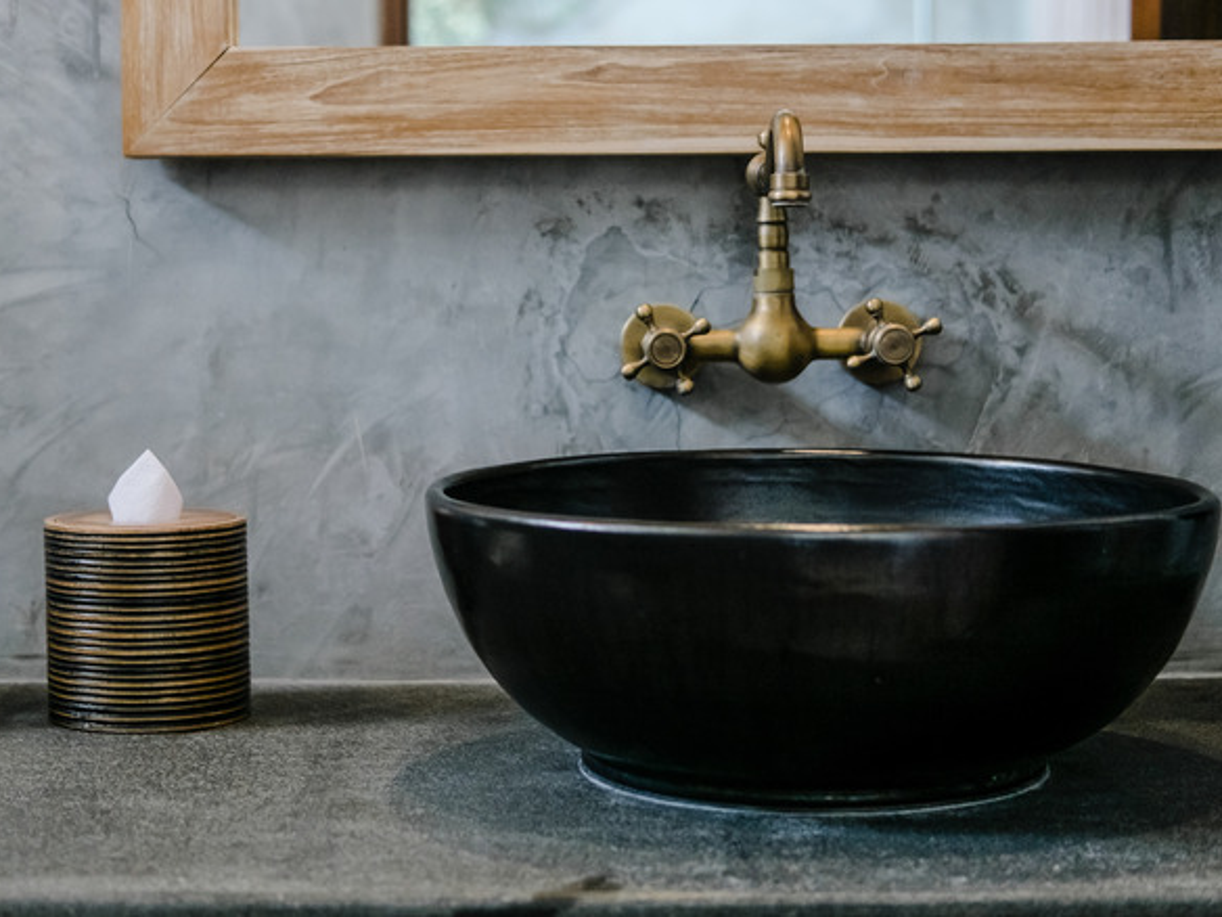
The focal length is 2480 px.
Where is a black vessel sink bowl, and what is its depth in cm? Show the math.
Pixel: (823, 614)
Edge pixels: (453, 601), (1187, 614)
Span in the image = √((1187 − 453)² + (614 − 601)²) = 734 px
Actual span ≈ 38.2 cm
Distance from the camera = focal length × actual span / span in the image = 2480 × 38.2 / 734 = 129.1 cm
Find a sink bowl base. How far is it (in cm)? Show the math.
Pixel: (810, 794)
Edge pixels: (580, 769), (1041, 786)
Span in the image = √((1041 − 580)² + (786 − 769)²) = 461 px
Actual span ≈ 25.2 cm
Distance from the camera = focal length × actual span / span in the image = 2480 × 25.2 / 461 = 135.6 cm
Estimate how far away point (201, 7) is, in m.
1.639
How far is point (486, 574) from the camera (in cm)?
133.6
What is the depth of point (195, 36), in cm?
163.9
